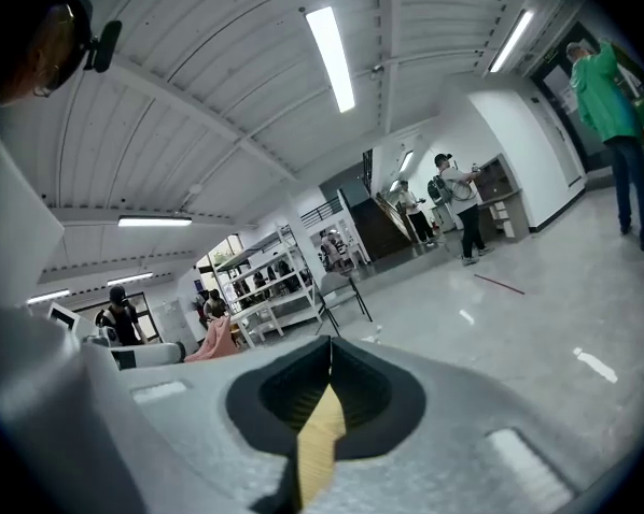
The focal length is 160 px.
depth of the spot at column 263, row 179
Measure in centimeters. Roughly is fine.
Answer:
Approximately 308 centimeters.
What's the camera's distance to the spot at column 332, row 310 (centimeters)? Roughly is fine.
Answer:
336 centimeters from the camera.
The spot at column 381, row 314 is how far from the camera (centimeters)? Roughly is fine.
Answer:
Its depth is about 216 centimeters.
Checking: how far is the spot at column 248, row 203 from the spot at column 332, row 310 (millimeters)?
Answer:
I'd say 3198 millimeters.
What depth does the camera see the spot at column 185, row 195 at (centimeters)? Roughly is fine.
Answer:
227 centimeters.
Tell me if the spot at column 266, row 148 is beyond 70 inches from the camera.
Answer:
yes
